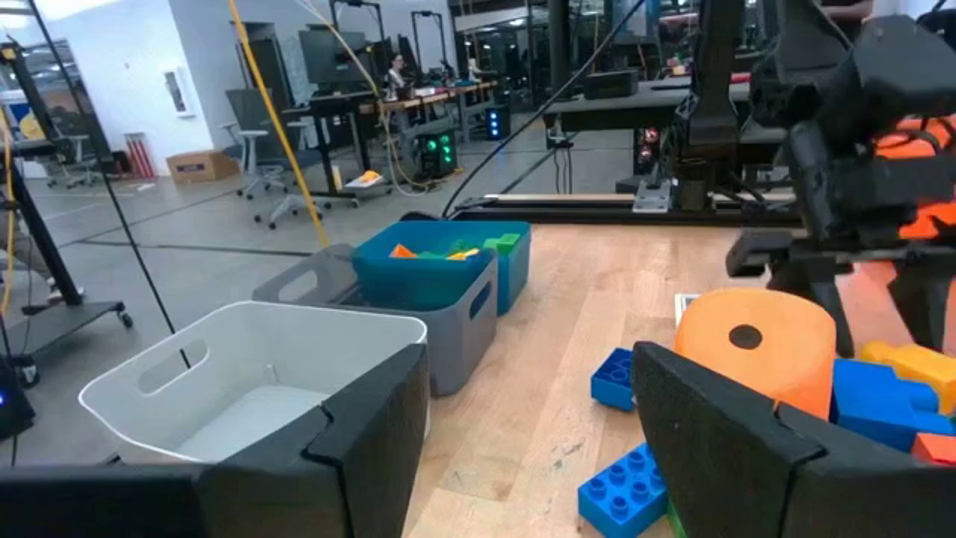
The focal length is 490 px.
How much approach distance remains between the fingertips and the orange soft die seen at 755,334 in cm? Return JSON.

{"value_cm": 14.7}

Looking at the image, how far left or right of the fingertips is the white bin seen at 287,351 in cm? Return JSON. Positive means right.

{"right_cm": -17.5}

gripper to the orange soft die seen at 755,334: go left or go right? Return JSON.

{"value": "right"}

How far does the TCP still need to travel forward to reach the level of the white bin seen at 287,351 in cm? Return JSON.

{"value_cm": 26.2}

